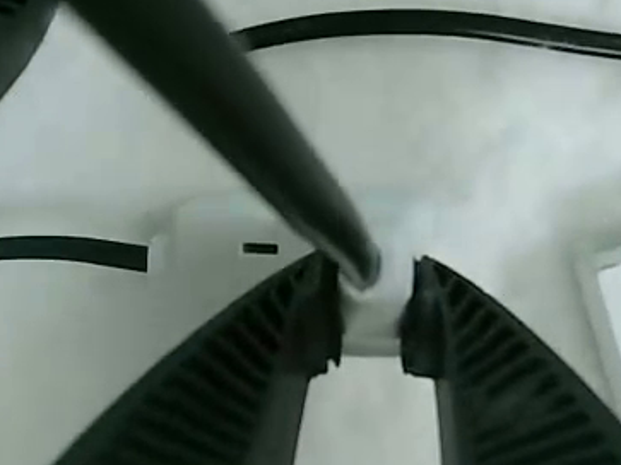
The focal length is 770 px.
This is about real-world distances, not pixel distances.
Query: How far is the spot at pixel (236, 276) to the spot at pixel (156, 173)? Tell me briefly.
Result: About 24 mm apart.
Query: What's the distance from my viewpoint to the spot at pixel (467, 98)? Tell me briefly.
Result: Maybe 134 mm.
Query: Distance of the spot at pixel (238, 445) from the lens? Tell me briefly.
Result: Roughly 92 mm from the viewpoint.
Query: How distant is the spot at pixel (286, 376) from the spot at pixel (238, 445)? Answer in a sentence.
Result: They're about 16 mm apart.
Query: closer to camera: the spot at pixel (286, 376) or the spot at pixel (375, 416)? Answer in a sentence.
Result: The spot at pixel (286, 376) is the nearer one.
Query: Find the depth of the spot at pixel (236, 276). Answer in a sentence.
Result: It's 145 mm away.
